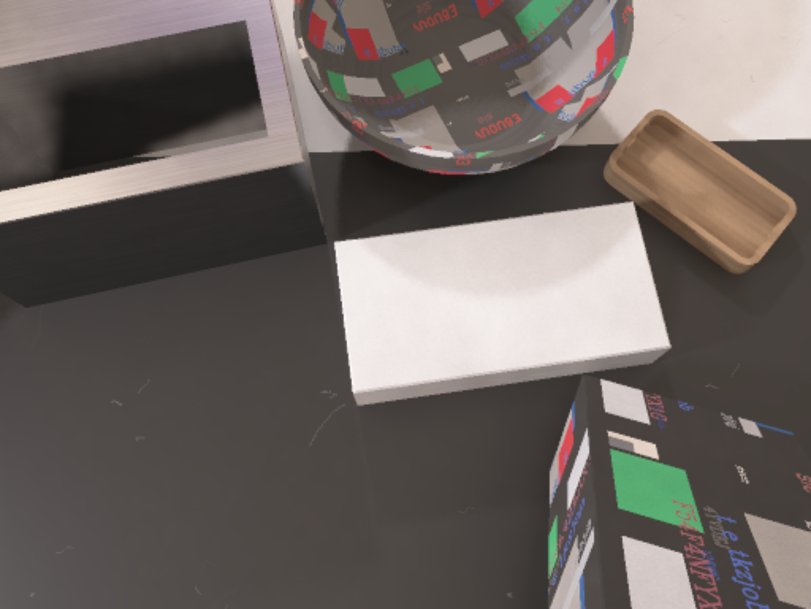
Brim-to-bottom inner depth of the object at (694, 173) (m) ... 0.008
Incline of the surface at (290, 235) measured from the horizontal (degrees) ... 90
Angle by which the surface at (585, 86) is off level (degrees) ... 55
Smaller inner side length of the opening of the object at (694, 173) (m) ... 0.033
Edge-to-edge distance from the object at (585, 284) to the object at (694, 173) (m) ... 0.014
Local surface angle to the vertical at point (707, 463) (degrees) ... 38
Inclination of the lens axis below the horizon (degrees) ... 72
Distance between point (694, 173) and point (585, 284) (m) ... 0.084
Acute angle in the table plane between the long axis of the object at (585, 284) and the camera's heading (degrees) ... 84
